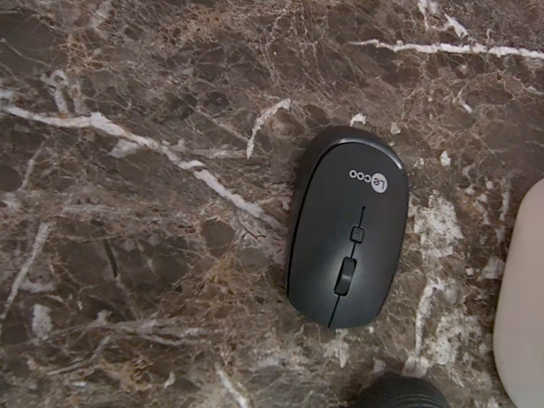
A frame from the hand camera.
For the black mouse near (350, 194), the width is 55 mm.
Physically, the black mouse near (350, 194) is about 91 mm in length.
